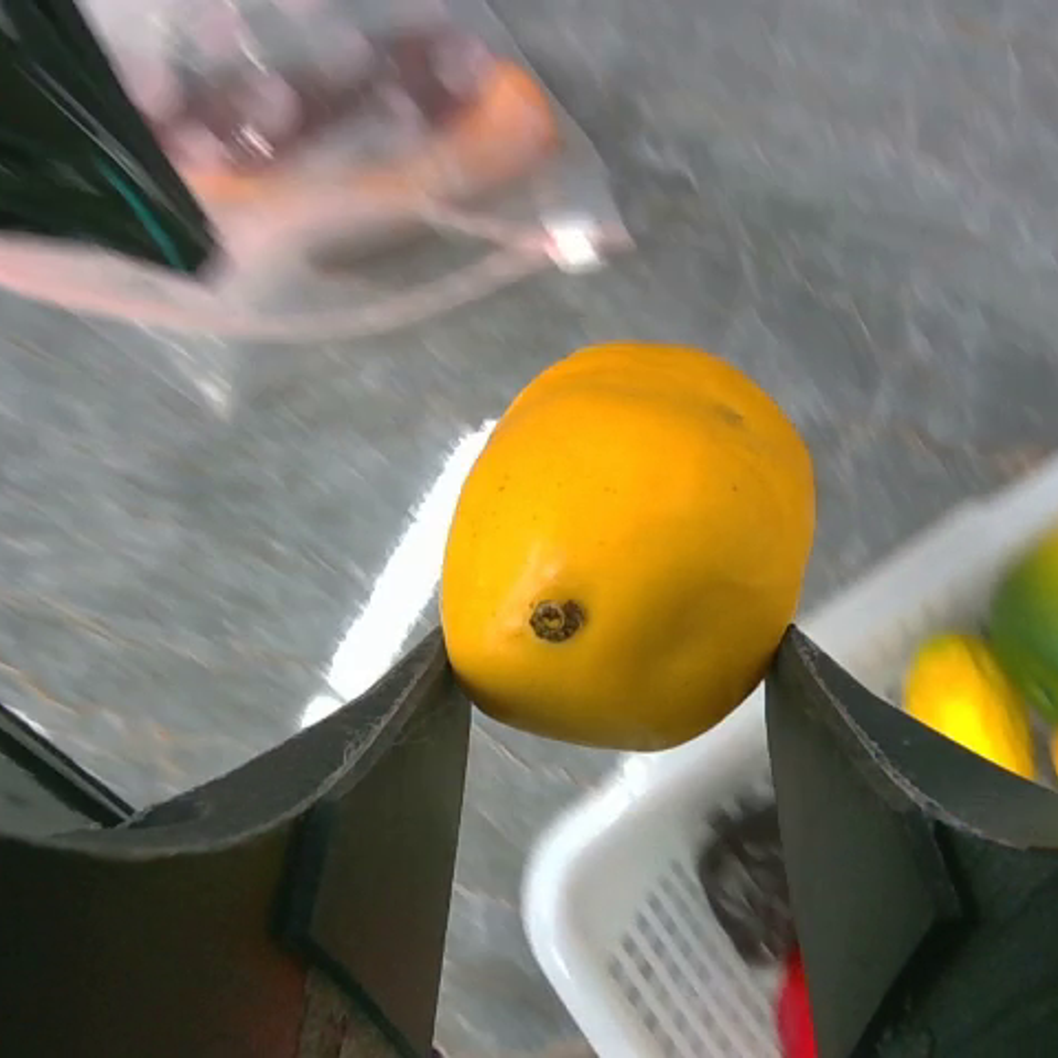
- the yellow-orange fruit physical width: 5.4 centimetres.
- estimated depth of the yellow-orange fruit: 11.9 centimetres.
